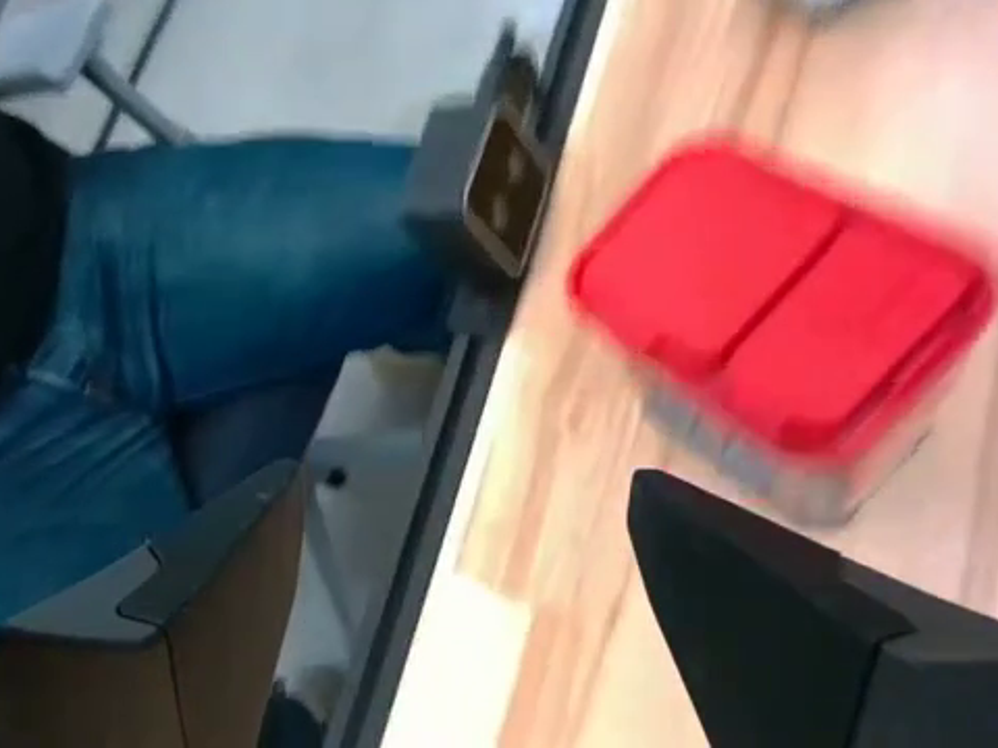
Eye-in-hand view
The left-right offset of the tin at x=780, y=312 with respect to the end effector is 55 mm to the right.
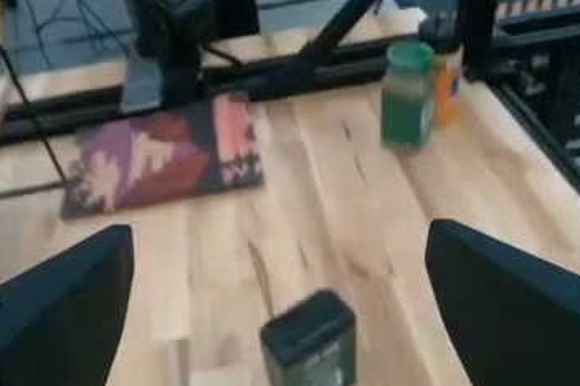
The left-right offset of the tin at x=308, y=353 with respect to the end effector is 31 mm to the right.
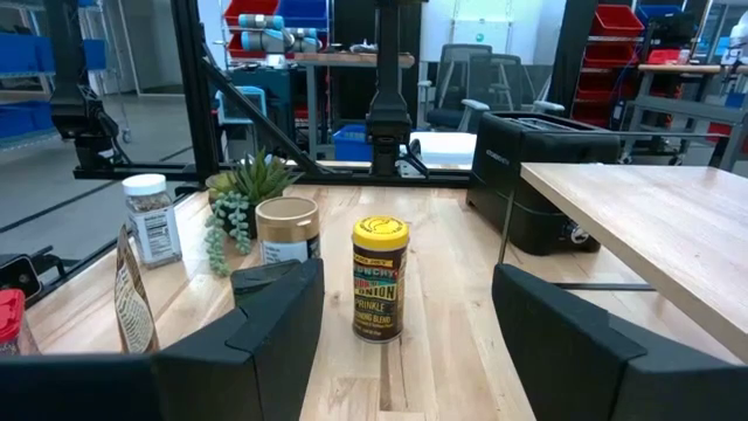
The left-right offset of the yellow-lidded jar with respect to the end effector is 7 mm to the left.
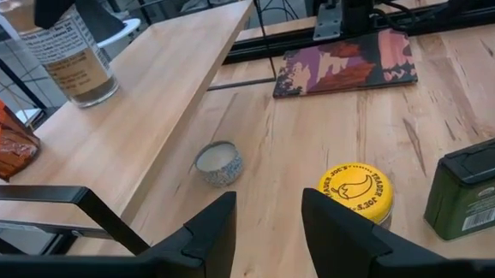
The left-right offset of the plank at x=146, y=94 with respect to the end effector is 116 mm to the left.
